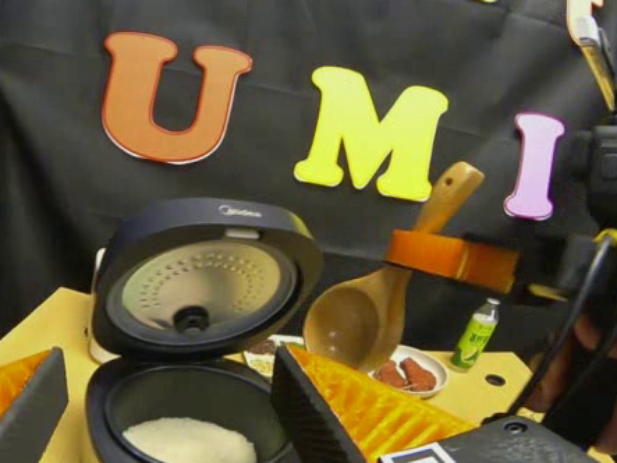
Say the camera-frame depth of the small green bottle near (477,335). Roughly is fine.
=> 91 centimeters
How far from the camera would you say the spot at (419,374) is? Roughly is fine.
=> 86 centimeters
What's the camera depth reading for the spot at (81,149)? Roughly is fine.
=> 85 centimeters
